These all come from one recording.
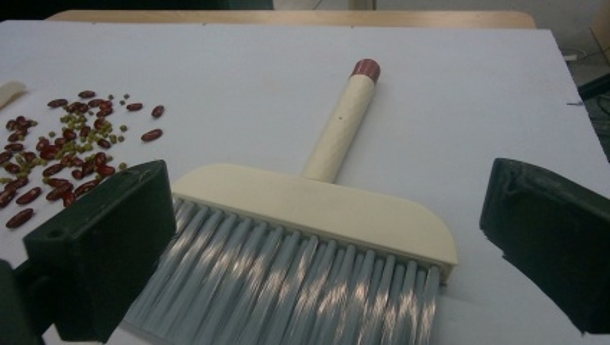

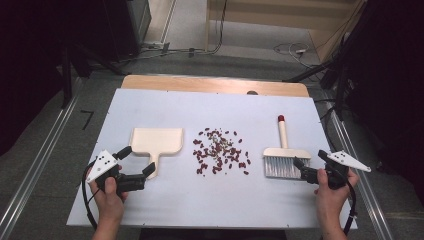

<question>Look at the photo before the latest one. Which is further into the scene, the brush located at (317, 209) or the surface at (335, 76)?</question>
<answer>The surface at (335, 76).</answer>
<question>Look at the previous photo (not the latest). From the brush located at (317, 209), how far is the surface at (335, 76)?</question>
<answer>16.7 cm.</answer>
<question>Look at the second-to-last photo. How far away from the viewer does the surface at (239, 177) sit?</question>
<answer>19.0 cm.</answer>
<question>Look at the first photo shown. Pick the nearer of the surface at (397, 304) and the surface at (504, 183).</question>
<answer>The surface at (504, 183).</answer>
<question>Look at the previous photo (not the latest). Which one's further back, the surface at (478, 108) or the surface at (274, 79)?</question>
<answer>The surface at (274, 79).</answer>
